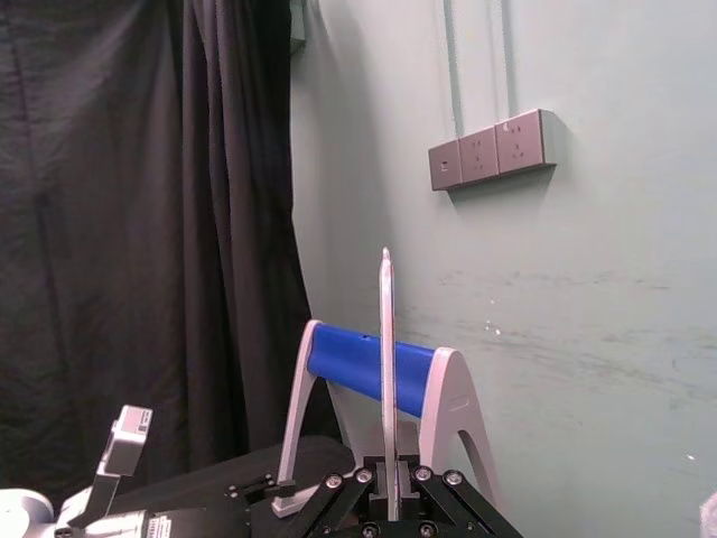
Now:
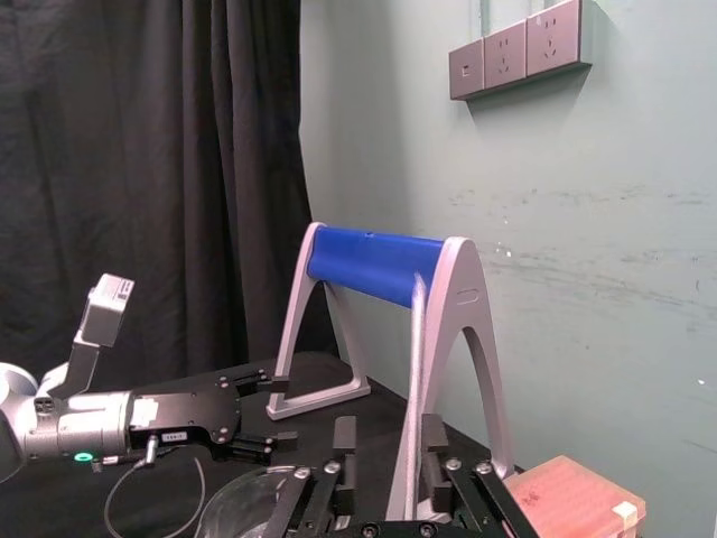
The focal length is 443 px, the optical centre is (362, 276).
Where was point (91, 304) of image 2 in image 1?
[115, 438]
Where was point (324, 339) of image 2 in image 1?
[324, 414]
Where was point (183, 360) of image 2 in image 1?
[183, 447]
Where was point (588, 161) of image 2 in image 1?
[562, 248]
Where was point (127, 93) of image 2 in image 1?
[130, 190]
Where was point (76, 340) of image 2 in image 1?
[99, 472]
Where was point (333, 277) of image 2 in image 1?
[333, 376]
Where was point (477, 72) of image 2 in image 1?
[455, 168]
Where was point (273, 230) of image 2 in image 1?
[271, 314]
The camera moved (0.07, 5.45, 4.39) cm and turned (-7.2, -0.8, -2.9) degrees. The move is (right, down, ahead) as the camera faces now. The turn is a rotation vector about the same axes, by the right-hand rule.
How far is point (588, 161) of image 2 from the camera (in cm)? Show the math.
In image 1: (562, 248)
Lens distortion: small
Corrected for the turn = (562, 248) rotated by (7.2, 0.8, 2.9) degrees = (575, 202)
Disparity in y = 202 - 161 = 41 px
Pixels from centre = 202 - 276 = -74 px
Depth = (focal length × move down - pixels from centre × move ahead) / disparity = (443 × 5.45 - (-74) × 4.39) / 41 = (2414.35 - (-324.86)) / 41 = 2739.21 / 41 = 66.8 cm
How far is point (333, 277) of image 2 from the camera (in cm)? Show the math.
In image 1: (333, 376)
Lens distortion: small
Corrected for the turn = (333, 376) rotated by (7.2, 0.8, 2.9) degrees = (336, 317)
Disparity in y = 317 - 277 = 40 px
Pixels from centre = 317 - 276 = 41 px
Depth = (focal length × move down - pixels from centre × move ahead) / disparity = (443 × 5.45 - 41 × 4.39) / 40 = (2414.35 - 179.99) / 40 = 2234.36 / 40 = 55.9 cm
